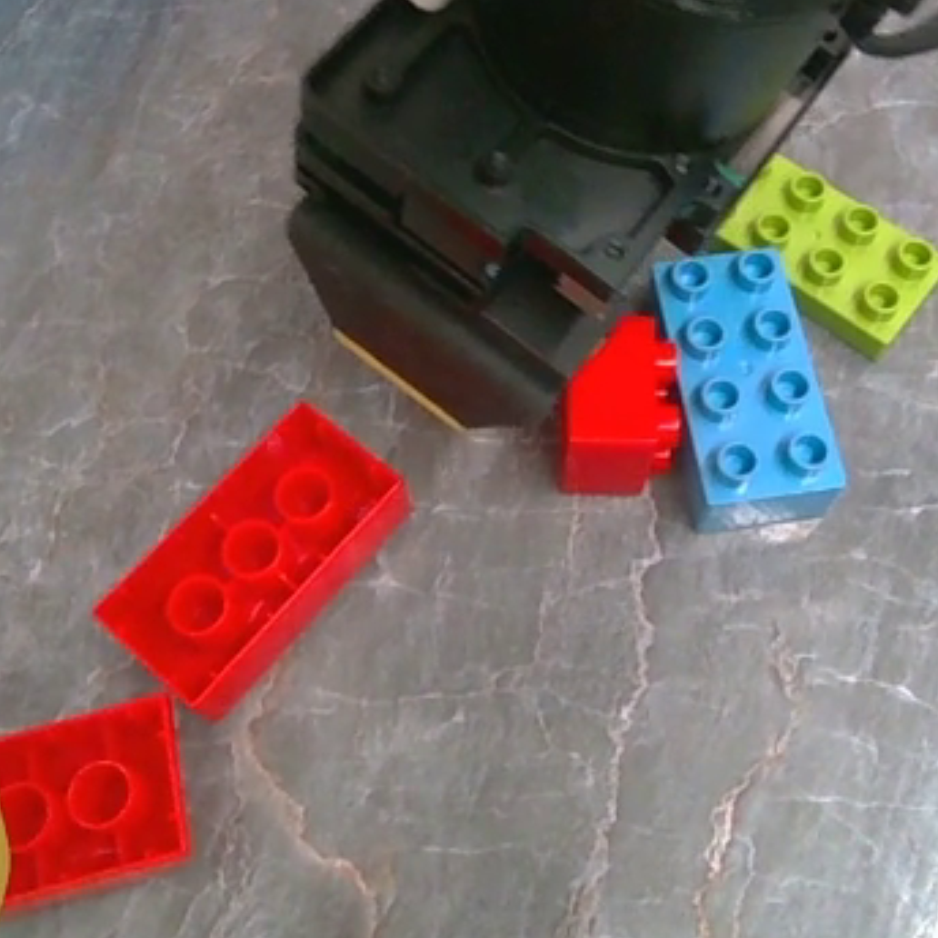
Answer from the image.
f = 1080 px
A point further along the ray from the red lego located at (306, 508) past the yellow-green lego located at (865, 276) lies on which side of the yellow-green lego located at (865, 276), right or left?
right

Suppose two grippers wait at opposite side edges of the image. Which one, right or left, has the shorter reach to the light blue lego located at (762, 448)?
right

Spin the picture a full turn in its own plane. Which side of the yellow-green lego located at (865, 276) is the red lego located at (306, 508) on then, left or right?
left

